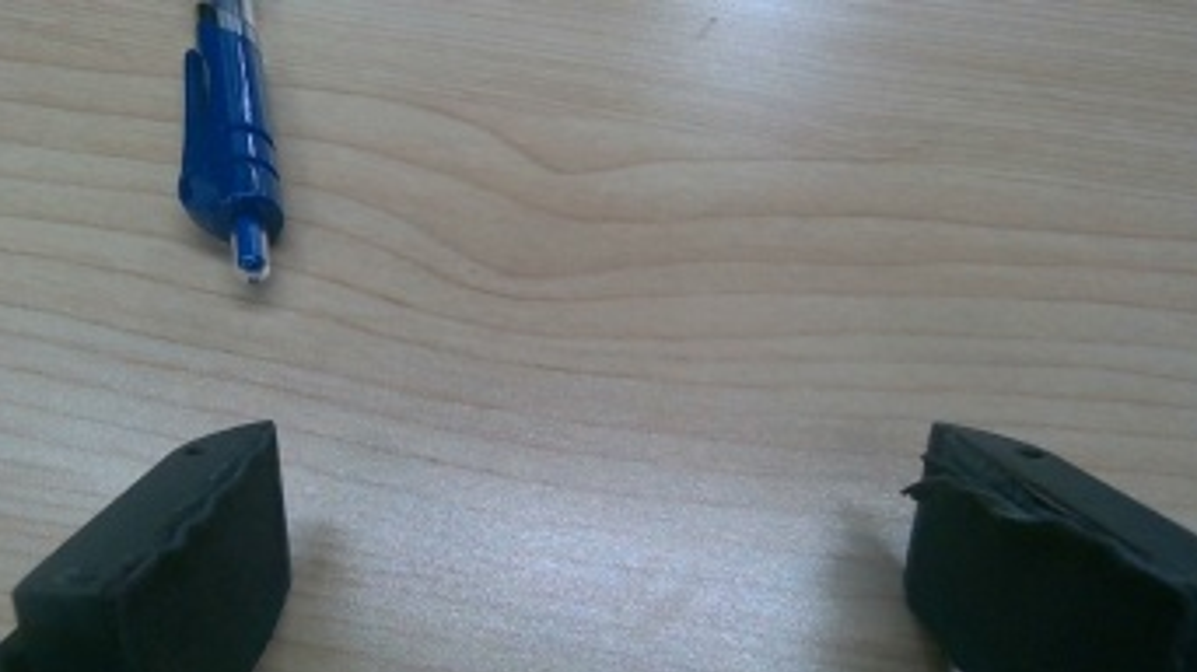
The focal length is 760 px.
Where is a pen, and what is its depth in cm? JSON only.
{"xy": [225, 134], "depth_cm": 12.8}
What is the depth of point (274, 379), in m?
0.117
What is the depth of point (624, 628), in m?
0.100
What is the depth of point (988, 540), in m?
0.074
